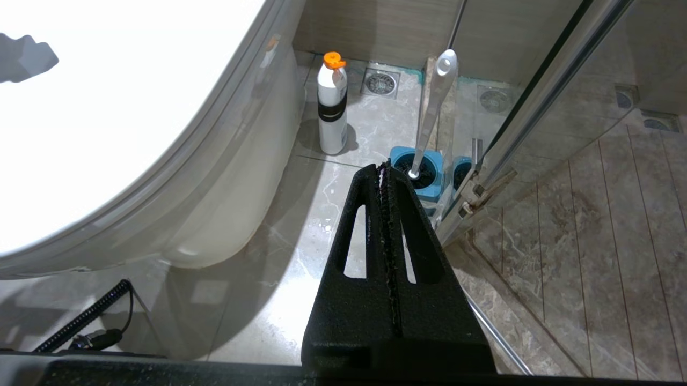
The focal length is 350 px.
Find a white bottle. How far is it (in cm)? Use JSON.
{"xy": [333, 79], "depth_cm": 63.5}
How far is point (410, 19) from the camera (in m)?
0.842
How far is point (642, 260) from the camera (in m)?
0.706
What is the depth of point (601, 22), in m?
0.233
